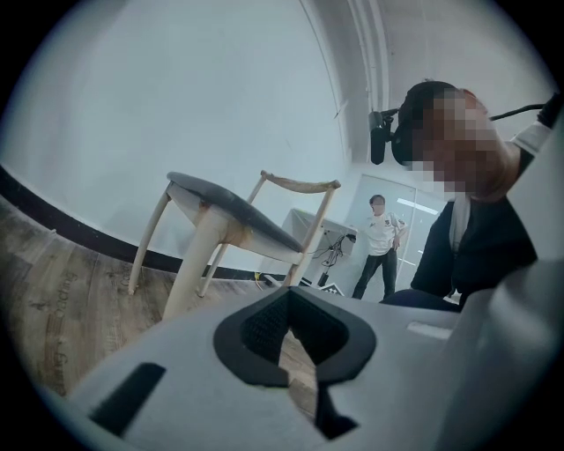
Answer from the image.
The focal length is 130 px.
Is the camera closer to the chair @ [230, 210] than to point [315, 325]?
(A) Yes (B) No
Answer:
(B) No
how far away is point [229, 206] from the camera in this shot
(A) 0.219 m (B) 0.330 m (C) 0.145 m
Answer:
(C) 0.145 m
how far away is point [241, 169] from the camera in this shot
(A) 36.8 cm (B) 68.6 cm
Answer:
(B) 68.6 cm
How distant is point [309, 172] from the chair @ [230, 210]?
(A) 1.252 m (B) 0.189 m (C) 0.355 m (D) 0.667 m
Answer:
(A) 1.252 m
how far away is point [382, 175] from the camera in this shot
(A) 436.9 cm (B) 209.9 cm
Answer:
(B) 209.9 cm
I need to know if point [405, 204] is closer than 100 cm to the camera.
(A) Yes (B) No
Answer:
(B) No
